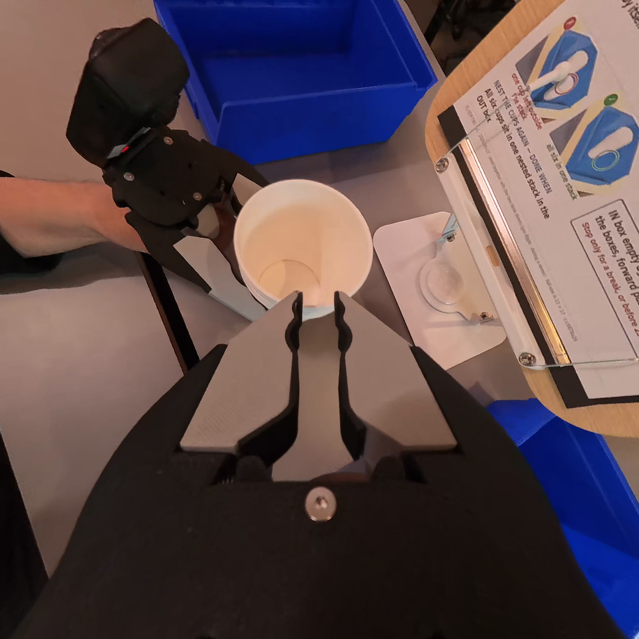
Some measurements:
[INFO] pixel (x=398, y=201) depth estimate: 42.0 centimeters
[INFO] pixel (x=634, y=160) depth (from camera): 17.7 centimeters
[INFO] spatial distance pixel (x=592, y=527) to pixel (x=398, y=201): 50.0 centimeters
